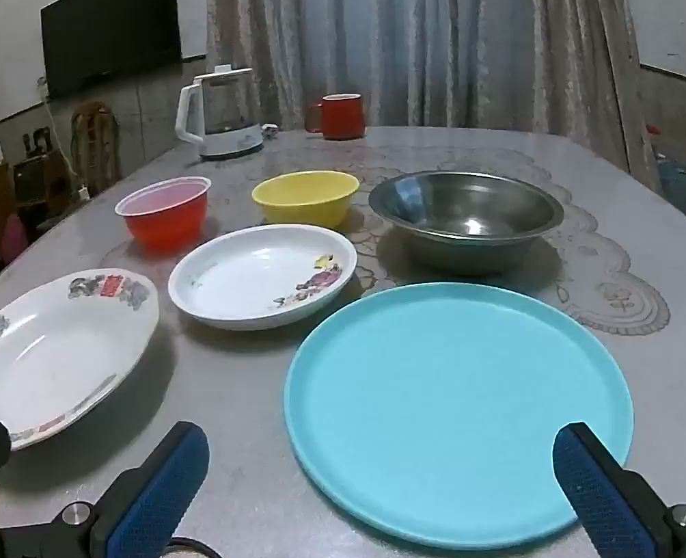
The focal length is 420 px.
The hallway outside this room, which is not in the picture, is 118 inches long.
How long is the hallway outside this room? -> 118 inches
If you stretched a string from the white kettle seen at (222, 117) straight to the red mug seen at (337, 117), how long would it be? -> 0.227 metres
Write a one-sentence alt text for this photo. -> A robot gripper faces a table set with assorted plates and bowls, with a kettle and a mug near the curtains behind.
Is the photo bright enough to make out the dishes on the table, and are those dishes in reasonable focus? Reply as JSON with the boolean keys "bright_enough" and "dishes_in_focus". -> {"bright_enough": true, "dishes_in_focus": true}
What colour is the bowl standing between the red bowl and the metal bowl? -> The bowl between them is yellow.
